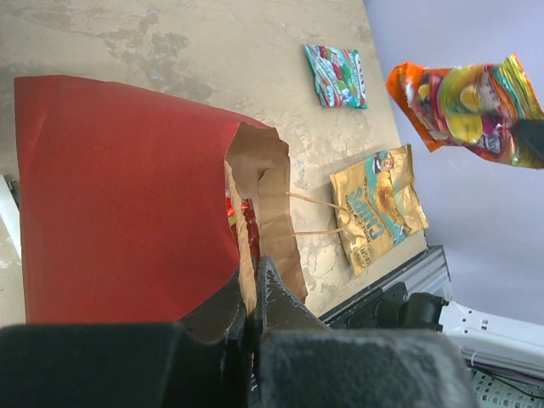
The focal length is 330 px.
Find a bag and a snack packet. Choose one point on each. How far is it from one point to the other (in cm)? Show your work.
Bag: pixel (127, 238), depth ≈ 22.1 cm
Snack packet: pixel (375, 189), depth ≈ 72.3 cm
Difference in the image plane ≈ 32.2 cm
Depth difference = 72.3 - 22.1 = 50.2 cm
Total distance = √(difference in the image plane² + depth difference²) = √(32.2² + 50.2²) = 59.6 cm
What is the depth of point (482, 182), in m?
0.751
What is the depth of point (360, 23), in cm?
79.5
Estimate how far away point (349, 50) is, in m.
0.758
